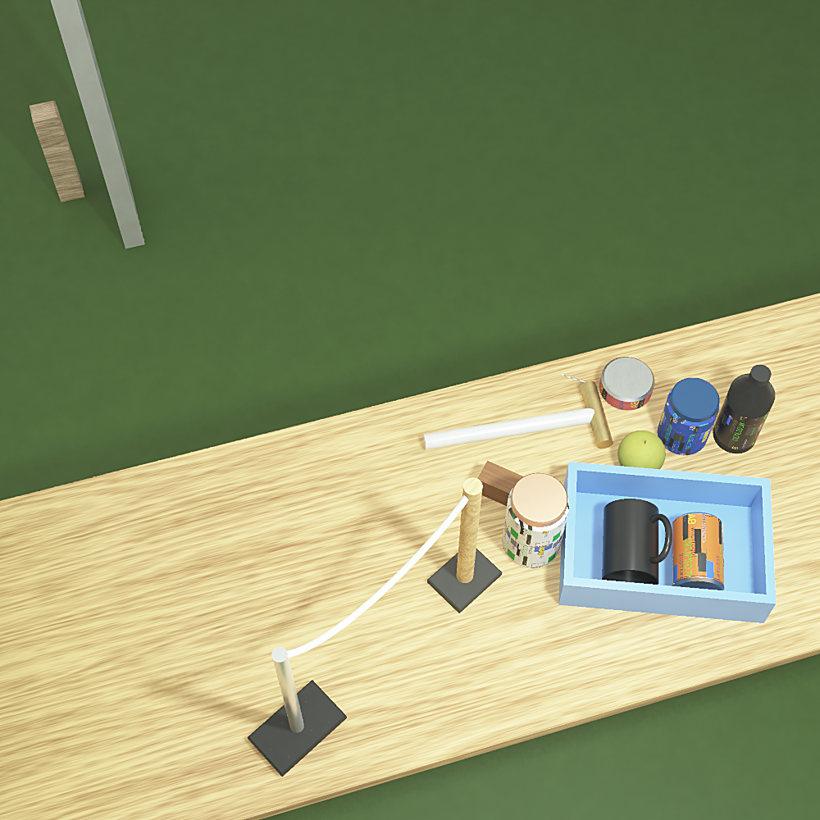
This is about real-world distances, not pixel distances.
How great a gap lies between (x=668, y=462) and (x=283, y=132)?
1809mm

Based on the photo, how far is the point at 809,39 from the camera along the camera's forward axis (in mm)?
3680

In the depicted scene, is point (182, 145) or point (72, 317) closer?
point (72, 317)

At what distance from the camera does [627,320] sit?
3203 millimetres

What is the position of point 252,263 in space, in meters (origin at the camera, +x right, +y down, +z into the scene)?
(-0.392, -0.363, 3.289)

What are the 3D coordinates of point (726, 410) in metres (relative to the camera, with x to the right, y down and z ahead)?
(0.481, 0.001, 2.015)

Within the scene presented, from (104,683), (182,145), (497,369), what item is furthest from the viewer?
(182,145)

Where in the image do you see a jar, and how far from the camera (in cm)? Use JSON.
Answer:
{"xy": [535, 520], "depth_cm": 185.3}

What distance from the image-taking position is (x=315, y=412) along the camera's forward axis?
307.3 cm

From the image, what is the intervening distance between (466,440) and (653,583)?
0.36m

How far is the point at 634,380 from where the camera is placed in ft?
6.92

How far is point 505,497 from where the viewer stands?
6.600 ft

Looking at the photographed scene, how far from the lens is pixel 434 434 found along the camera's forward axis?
207.1 cm

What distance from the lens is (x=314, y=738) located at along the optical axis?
183.6cm

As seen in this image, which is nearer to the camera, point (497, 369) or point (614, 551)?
point (614, 551)

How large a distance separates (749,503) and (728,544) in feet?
0.24

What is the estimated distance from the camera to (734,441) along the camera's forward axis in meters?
2.05

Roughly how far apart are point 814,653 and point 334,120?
210.4 cm
